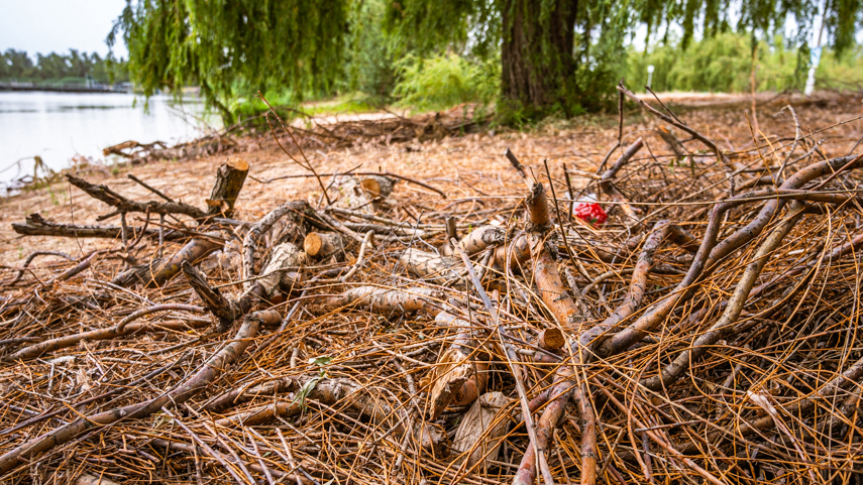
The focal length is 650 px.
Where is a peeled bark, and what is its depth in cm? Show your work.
Location: (482, 431)
Endpoints: (470, 460), (498, 390)
Size in pixels = sqrt((498 - 470)^2 + (460 - 390)^2) = 75 px
Actual size: about 12.9 cm
Distance from the camera = focal length * actual size / size in pixels = 650 * 12.9 / 75 = 111.8 cm
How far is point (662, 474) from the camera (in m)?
1.07
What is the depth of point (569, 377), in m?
1.12
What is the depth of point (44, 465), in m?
1.14
